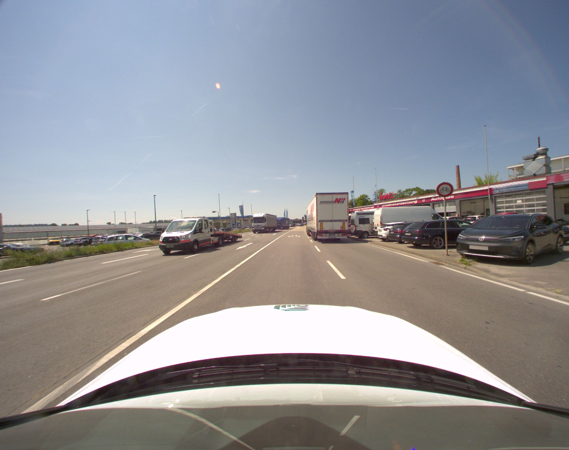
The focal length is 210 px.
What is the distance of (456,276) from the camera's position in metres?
5.97

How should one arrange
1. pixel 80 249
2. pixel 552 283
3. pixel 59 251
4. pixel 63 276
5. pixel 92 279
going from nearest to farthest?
pixel 552 283 < pixel 92 279 < pixel 63 276 < pixel 59 251 < pixel 80 249

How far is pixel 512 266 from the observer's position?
6.73 meters

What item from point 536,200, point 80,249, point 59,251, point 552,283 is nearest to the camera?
point 552,283

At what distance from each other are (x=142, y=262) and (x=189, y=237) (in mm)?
2981

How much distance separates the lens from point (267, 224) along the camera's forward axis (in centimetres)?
4419

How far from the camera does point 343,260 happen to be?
885cm

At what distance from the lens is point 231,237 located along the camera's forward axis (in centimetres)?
1953

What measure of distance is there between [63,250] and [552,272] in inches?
851

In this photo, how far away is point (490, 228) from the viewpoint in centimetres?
788

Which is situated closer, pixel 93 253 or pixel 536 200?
pixel 93 253

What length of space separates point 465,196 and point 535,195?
7.20m

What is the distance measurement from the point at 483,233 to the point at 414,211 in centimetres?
1158

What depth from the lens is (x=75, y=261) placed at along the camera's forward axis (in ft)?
37.4

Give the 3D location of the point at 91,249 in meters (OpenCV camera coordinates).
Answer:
(-12.54, 1.64, 13.55)

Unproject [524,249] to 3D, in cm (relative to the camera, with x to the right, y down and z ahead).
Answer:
(753, 80, 680)

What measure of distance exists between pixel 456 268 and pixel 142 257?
14483mm

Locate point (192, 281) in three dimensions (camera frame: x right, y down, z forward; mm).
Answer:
(-2667, 1589, 5939)

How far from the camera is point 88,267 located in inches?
368

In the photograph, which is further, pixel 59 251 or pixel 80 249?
pixel 80 249

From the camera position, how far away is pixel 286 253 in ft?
37.1

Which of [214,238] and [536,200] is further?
[536,200]

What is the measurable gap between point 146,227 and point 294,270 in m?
83.5
